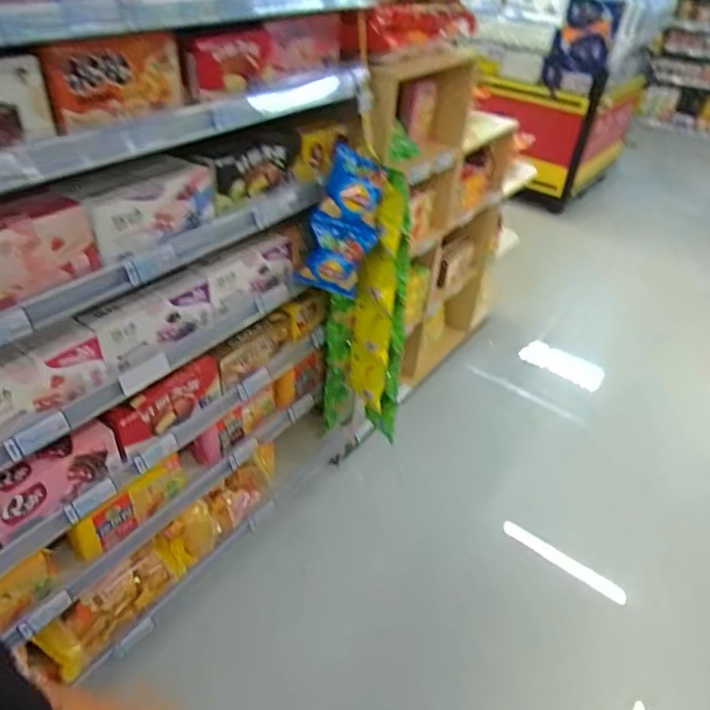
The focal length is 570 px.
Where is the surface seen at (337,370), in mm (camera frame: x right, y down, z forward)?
(-49, 44, 1594)

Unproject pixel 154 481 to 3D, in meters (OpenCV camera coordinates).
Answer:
(-0.433, 0.274, 1.226)

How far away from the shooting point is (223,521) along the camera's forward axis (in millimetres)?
1465

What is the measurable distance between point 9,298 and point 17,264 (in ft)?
0.164

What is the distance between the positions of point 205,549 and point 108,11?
1.130 metres

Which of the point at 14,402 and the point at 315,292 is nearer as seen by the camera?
the point at 14,402

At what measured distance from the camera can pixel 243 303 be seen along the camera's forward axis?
3.923 ft

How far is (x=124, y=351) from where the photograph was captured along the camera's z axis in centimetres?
99.6

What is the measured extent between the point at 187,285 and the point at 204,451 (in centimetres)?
45.7

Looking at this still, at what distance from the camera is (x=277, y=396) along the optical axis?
152.5 centimetres

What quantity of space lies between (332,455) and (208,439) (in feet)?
2.052

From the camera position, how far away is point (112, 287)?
901 millimetres

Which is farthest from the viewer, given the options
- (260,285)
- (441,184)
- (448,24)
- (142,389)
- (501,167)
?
(501,167)

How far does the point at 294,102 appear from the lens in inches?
45.91

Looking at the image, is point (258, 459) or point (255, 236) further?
point (258, 459)

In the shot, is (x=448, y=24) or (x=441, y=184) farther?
(x=441, y=184)

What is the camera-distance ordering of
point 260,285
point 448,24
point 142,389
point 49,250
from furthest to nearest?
1. point 448,24
2. point 260,285
3. point 142,389
4. point 49,250

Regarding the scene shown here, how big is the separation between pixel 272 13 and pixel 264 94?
145mm

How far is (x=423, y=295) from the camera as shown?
6.080ft

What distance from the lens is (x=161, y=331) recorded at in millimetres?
1054

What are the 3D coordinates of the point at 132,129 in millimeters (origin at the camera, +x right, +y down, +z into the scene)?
(-341, -347, 871)

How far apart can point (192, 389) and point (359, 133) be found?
68.0 cm

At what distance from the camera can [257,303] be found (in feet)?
4.072
